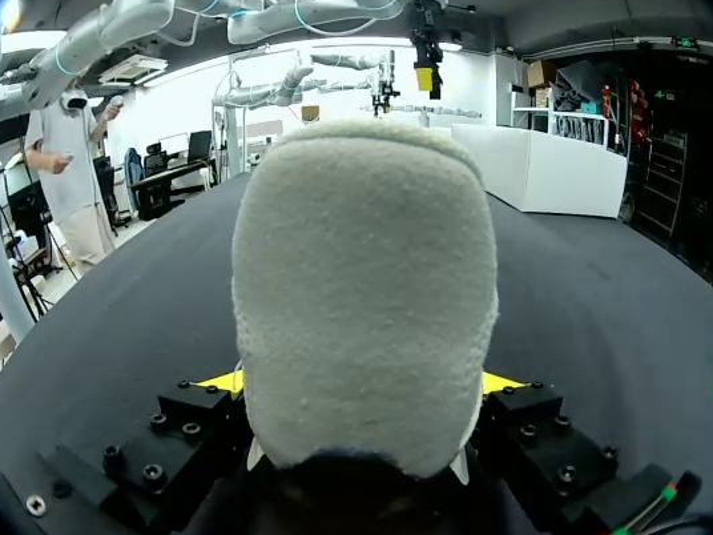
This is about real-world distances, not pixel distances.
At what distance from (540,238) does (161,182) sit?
196.8cm

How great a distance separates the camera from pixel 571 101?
223.4 cm

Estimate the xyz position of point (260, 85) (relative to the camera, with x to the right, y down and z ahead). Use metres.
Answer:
(-0.641, -1.195, 1.480)

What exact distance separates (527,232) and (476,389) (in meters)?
0.344

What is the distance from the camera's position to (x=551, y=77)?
278.8cm

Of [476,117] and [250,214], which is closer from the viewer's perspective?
[250,214]

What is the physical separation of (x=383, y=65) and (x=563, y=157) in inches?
55.15

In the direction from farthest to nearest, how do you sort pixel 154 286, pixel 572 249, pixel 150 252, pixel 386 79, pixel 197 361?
pixel 386 79 > pixel 150 252 > pixel 572 249 > pixel 154 286 > pixel 197 361

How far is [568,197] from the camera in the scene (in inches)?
15.25

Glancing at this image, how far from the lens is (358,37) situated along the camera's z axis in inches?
135.65

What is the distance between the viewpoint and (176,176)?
1.546 m

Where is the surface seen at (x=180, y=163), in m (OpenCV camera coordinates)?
(-3.063, -1.805, 3.900)

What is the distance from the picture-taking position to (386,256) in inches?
2.21

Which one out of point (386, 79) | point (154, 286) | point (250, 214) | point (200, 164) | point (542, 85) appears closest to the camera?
point (250, 214)

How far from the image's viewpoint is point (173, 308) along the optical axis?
19.9 cm

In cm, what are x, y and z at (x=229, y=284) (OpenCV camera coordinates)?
(-11.5, 1.5, 23.4)

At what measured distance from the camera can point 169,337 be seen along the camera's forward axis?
6.58 inches

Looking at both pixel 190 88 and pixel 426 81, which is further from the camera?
pixel 190 88

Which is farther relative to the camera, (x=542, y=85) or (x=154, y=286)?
(x=542, y=85)

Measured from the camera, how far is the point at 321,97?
358.5 cm

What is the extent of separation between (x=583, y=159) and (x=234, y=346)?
573 mm

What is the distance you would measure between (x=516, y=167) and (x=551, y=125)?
3.870m

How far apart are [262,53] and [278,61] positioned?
2539 millimetres
